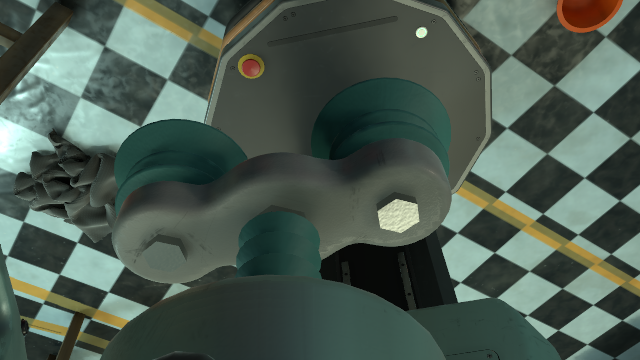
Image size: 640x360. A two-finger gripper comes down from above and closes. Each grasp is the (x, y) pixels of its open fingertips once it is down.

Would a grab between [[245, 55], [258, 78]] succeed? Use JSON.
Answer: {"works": true}

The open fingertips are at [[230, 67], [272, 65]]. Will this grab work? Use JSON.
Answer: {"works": true}

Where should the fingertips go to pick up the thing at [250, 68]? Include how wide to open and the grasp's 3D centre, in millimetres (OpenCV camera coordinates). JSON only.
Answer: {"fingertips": [[235, 69], [266, 64]], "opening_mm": 57, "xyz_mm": [-123, -202, 1000]}

